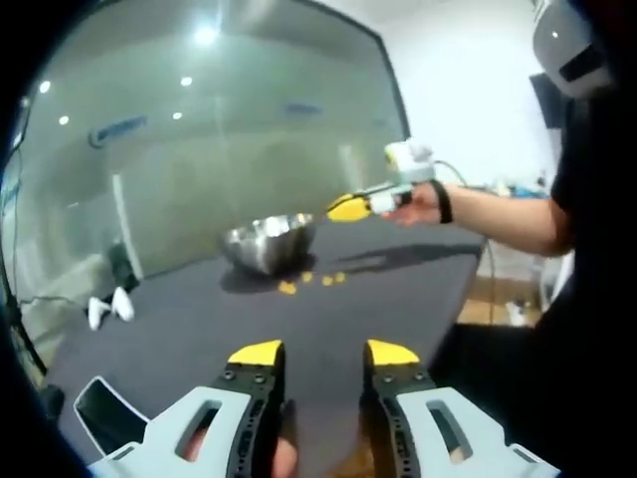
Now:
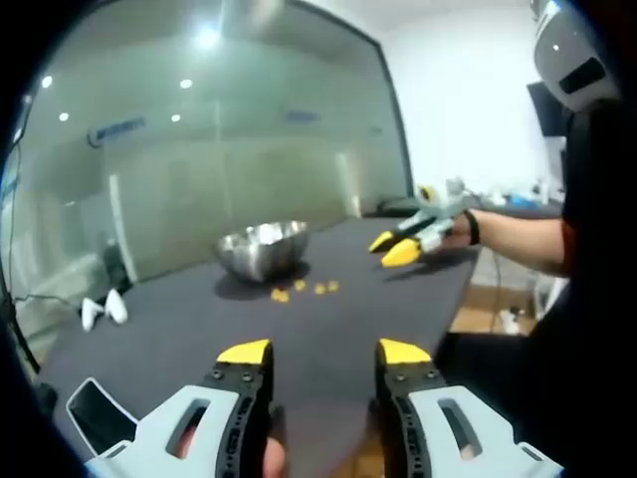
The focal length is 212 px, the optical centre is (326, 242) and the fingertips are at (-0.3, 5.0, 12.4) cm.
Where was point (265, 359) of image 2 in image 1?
[277, 361]
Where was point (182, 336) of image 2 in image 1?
[190, 333]
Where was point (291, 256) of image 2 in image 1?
[297, 248]
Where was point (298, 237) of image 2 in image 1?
[304, 229]
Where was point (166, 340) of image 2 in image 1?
[174, 337]
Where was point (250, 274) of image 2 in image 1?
[257, 267]
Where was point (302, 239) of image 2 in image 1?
[308, 231]
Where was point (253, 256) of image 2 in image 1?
[260, 249]
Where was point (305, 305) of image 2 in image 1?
[312, 297]
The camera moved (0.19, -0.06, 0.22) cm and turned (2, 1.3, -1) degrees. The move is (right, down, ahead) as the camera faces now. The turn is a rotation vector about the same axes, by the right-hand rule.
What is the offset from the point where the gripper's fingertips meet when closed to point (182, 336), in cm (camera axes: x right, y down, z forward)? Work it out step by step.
Same point in image 1: (190, 333)
Lens distortion: too large to triangulate
Estimated depth ≈ 22.6 cm
Right of the camera ≈ -20.2 cm
Down from the camera ≈ 13.2 cm
Offset = (right, down, depth) − fingertips = (-20.2, 13.2, 22.6) − (-0.3, 5.0, 12.4) = (-19.9, 8.2, 10.2) cm
Between the fingers? no
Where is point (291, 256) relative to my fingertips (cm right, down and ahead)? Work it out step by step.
Same point in image 1: (297, 248)
Lens distortion: small
With the camera's turn undone = (297, 248) rotated by (-2, -1.3, 1) degrees = (292, 255)
Shift in x = 292 − 291 = 1 px, too small to triangulate
Estimated depth ≈ 35.9 cm
Right of the camera = (x − centre x) × depth ÷ focal length = (291 − 326) × 35.9 ÷ 212 = -5.9 cm
Down from the camera = (y − centre y) × depth ÷ focal length = (256 − 242) × 35.9 ÷ 212 = 2.4 cm
Offset = (right, down, depth) − fingertips = (-5.9, 2.4, 35.9) − (-0.3, 5.0, 12.4) = (-5.6, -2.6, 23.5) cm
Between the fingers? no
